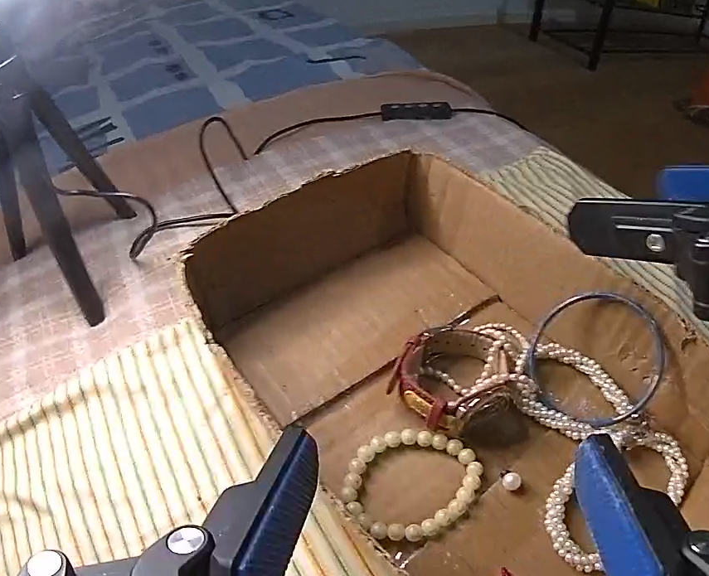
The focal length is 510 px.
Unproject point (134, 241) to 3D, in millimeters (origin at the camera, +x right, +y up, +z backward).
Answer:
(-167, 36, -360)

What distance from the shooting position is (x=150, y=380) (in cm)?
26.7

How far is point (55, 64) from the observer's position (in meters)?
0.76

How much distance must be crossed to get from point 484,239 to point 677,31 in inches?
110.62

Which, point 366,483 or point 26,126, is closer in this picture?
point 366,483

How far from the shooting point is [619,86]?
1.45 meters

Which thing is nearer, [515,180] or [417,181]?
[417,181]

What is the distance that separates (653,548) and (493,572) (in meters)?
0.14

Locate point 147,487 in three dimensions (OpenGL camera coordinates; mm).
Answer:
(-106, -95, -225)

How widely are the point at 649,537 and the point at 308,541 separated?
0.553ft

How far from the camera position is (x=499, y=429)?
9.39 inches

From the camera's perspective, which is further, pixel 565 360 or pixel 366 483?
pixel 565 360

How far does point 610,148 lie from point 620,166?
8.6cm

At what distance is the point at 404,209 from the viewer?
13.18 inches

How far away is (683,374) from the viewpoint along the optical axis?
215mm

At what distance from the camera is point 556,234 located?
0.26 meters

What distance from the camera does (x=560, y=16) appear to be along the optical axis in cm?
192.1

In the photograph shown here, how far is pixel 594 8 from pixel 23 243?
246.0 centimetres

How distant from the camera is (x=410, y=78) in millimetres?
574

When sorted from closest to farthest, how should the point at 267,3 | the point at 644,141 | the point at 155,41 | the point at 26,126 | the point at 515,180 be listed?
the point at 26,126, the point at 515,180, the point at 155,41, the point at 267,3, the point at 644,141

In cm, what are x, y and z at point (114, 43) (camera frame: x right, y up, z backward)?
(-46.5, 44.9, -80.0)

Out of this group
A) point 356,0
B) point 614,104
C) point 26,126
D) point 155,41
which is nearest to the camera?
point 26,126

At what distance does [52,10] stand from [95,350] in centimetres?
86.6
